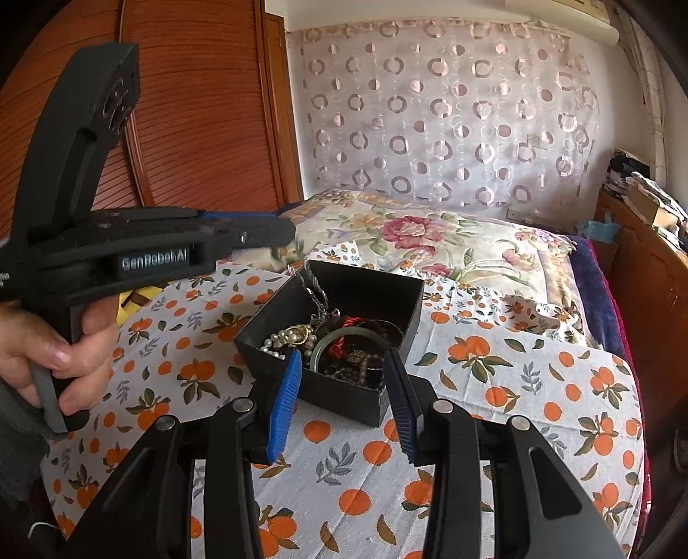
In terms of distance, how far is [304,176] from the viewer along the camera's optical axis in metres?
2.21

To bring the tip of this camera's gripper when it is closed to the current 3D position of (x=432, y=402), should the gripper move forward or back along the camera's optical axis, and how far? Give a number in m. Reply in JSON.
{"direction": "back", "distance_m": 0.051}

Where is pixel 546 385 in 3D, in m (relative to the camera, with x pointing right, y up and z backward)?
(0.192, -0.090, -0.183)

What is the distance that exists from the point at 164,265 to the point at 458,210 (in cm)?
207.8

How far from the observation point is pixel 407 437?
0.242 feet

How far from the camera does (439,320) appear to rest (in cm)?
27.1

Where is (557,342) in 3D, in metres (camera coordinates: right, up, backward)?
(0.237, -0.057, -0.217)

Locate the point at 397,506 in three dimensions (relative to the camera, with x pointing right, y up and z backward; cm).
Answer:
(3.8, -14.6, -13.2)

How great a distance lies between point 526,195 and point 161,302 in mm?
2087

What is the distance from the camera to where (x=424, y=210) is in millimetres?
1212

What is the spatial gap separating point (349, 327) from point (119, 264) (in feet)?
0.60

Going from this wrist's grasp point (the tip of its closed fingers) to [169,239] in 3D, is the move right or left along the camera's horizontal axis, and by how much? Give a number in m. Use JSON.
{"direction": "left", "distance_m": 0.060}

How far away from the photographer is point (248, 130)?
0.98m

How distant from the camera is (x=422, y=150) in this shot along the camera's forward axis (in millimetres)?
1681

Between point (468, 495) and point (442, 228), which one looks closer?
point (468, 495)

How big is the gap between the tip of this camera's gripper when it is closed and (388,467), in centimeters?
10.0

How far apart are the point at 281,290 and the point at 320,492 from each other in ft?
0.59

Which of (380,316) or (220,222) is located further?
(380,316)

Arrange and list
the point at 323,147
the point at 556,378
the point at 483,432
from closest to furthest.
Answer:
the point at 483,432
the point at 556,378
the point at 323,147

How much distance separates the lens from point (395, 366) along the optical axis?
0.342 feet

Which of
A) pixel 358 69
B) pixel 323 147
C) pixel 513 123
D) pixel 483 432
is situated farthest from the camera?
pixel 323 147

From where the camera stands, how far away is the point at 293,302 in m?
0.27

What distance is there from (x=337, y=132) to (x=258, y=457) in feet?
7.31

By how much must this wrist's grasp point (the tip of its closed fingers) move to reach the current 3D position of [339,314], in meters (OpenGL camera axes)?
(-0.004, 0.012, -0.138)

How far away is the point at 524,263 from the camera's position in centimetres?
79.7

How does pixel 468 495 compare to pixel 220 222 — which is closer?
pixel 468 495

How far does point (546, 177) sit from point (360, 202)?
4.518ft
